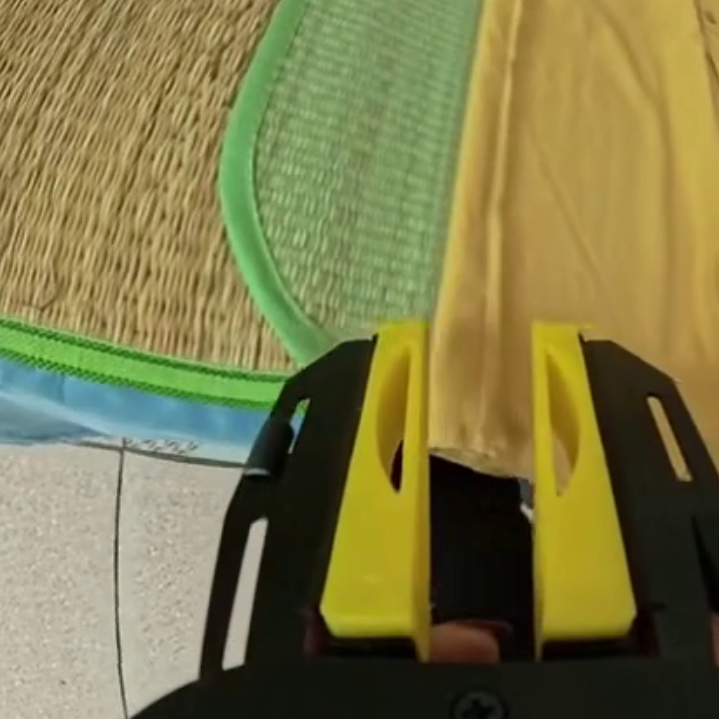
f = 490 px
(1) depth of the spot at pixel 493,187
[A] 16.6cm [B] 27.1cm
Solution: B
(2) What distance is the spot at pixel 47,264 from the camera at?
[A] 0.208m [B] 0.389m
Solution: A
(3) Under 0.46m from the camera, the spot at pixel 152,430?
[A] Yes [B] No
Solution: A
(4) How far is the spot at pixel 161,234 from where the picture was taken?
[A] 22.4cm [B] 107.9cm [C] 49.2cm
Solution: A
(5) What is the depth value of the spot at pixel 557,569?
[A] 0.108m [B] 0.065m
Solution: B
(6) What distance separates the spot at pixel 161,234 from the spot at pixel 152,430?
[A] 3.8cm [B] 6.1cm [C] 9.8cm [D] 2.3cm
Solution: C
